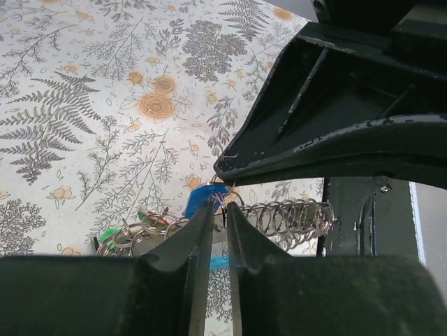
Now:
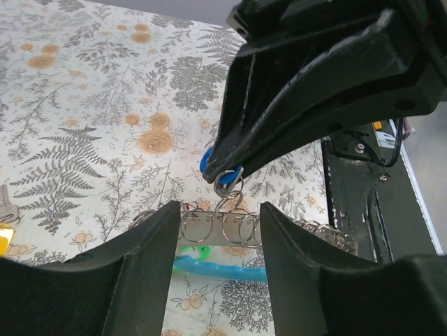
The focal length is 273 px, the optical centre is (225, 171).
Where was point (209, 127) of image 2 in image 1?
[215, 101]
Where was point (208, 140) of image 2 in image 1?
[212, 115]
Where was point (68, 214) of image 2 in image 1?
[49, 166]
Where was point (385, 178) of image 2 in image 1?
[386, 189]
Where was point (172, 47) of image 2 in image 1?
[192, 7]
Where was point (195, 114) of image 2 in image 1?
[204, 85]
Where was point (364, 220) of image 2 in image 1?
[355, 229]
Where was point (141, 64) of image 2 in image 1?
[155, 19]
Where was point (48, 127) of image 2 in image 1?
[44, 69]
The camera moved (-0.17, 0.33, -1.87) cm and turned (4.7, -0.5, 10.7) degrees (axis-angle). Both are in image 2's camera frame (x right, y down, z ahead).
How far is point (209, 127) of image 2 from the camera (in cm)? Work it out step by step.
Same point in image 1: (215, 101)
Lens distortion: small
Corrected for the turn = (215, 101) rotated by (-4.7, 0.5, -10.7) degrees = (207, 127)
Shift in x = 207 − 209 = -2 px, too small to triangulate
Depth by eye ≈ 39.7 cm
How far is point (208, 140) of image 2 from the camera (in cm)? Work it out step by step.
Same point in image 1: (212, 115)
Lens distortion: small
Corrected for the turn = (212, 115) rotated by (-4.7, 0.5, -10.7) degrees = (207, 141)
Shift in x = 207 − 208 = -1 px, too small to triangulate
Depth by eye ≈ 38.2 cm
